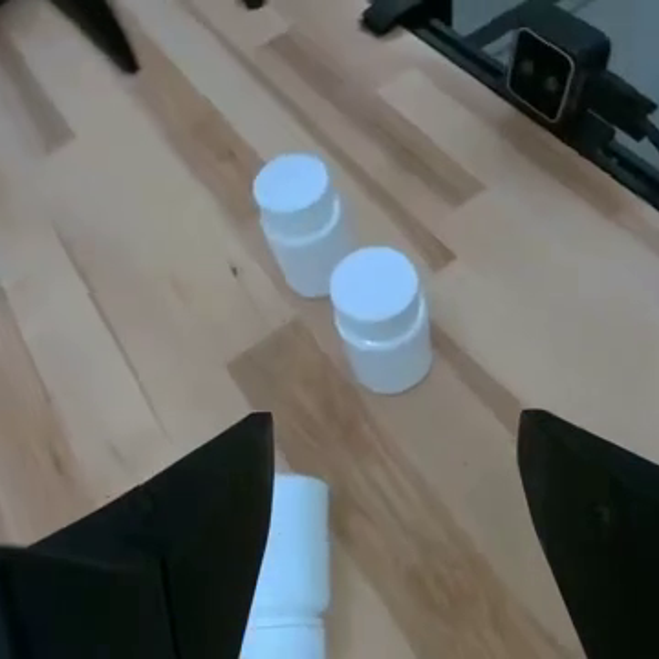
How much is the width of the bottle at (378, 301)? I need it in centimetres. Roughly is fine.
4 centimeters
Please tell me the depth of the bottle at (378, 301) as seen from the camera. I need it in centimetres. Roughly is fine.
23 centimeters
